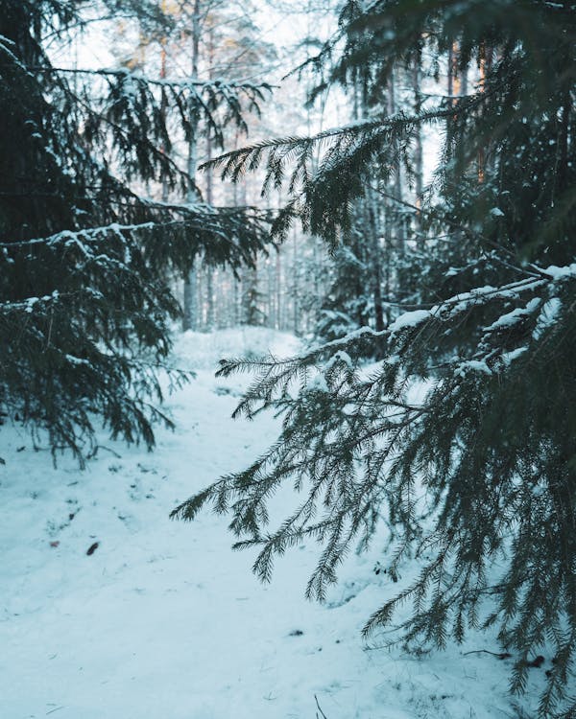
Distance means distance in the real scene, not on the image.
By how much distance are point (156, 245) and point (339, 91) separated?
284cm

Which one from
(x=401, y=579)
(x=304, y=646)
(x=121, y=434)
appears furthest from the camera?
(x=121, y=434)

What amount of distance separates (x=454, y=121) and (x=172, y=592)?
448 centimetres

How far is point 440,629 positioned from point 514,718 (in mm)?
662

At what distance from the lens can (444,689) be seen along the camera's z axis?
2.83 m

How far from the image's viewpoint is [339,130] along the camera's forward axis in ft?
7.65

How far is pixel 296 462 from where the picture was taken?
235 centimetres

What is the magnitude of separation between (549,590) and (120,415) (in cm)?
513

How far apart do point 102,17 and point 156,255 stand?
3.04m

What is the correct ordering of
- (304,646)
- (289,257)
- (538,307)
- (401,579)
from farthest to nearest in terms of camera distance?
1. (289,257)
2. (401,579)
3. (304,646)
4. (538,307)

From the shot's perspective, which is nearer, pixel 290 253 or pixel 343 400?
pixel 343 400

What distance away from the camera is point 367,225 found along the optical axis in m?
10.6

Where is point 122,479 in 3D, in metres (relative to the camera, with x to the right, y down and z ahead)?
(-2.19, 1.60, 5.95)

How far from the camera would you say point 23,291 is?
15.9 feet

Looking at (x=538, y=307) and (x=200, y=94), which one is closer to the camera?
(x=538, y=307)

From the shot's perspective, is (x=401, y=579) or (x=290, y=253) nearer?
(x=401, y=579)

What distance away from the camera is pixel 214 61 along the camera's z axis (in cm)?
1686

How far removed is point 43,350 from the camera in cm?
376

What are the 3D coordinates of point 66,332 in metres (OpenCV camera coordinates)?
(-1.94, -0.24, 3.94)

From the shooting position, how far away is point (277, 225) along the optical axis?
9.27 ft

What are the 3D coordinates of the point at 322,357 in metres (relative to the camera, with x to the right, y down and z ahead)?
(0.18, -0.01, 2.37)

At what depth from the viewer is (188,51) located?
15742 mm

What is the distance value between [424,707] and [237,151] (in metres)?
3.45
